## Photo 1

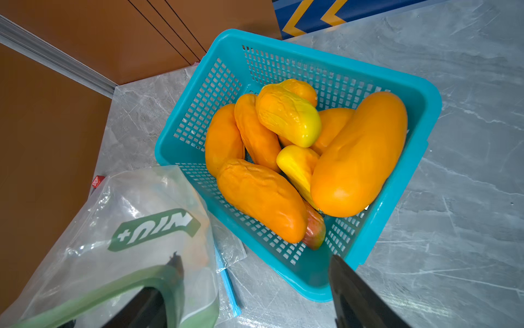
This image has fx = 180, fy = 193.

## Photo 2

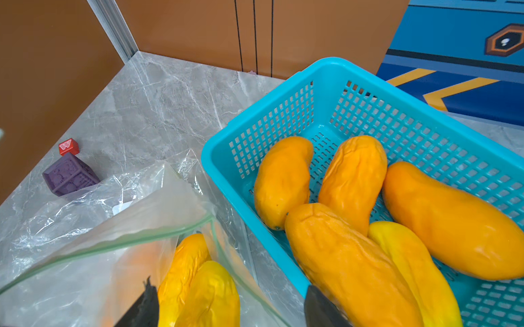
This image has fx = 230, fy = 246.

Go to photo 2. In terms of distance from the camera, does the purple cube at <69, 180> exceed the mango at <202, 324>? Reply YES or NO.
YES
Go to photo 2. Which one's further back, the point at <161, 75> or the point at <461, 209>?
point at <161, 75>
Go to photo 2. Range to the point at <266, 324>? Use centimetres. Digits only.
29
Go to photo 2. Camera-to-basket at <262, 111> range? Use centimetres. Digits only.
32
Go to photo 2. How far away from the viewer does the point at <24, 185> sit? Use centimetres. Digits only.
39
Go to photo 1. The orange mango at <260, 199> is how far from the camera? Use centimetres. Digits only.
25
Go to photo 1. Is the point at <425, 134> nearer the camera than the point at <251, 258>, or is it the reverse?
point at <425, 134>
